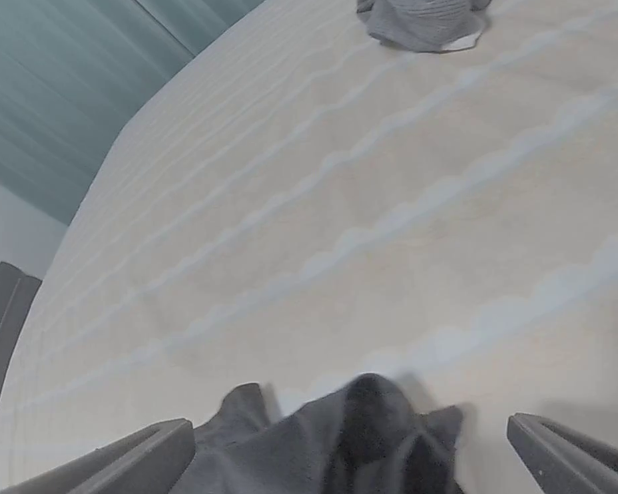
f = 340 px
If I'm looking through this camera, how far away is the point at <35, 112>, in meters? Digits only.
1.543

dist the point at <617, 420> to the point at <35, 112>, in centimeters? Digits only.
230.1

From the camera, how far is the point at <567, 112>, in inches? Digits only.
5.8

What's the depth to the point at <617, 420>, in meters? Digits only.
0.081

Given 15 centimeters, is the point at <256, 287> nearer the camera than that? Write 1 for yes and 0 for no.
0

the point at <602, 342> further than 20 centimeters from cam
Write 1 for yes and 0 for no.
0

